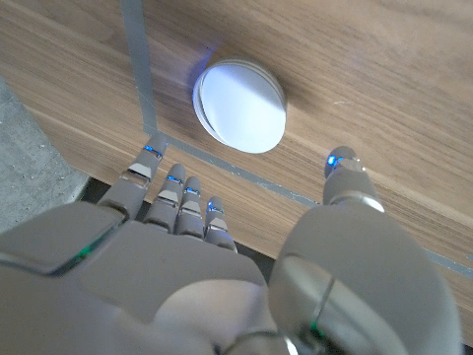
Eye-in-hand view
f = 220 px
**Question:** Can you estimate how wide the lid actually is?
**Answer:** about 8.3 centimetres

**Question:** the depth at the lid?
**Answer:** about 18.2 centimetres

